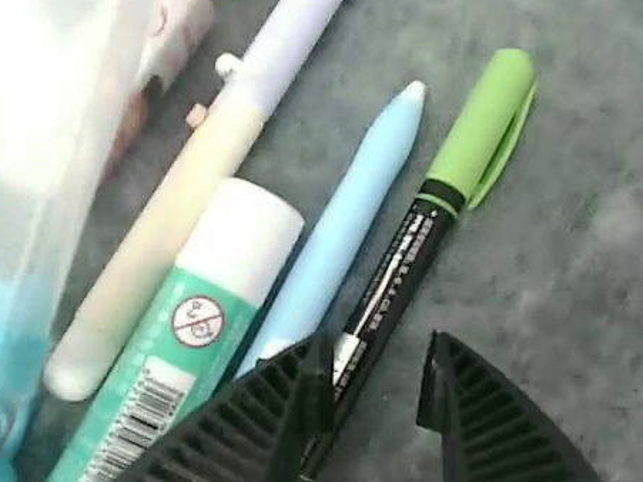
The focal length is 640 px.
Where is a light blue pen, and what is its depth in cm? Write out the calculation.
Pixel: (340, 231)
Opposite edges: (316, 223), (359, 246)
Span in pixels = sqrt((359 - 316)^2 + (246 - 223)^2) = 49 px
Real span ≈ 1.1 cm
Distance from the camera = focal length * real span / span in pixels = 640 * 1.1 / 49 = 14.4 cm
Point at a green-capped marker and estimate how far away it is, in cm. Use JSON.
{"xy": [464, 146], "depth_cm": 15.0}
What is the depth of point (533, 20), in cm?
16.8
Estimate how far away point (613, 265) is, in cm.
16.0
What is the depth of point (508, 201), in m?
0.16
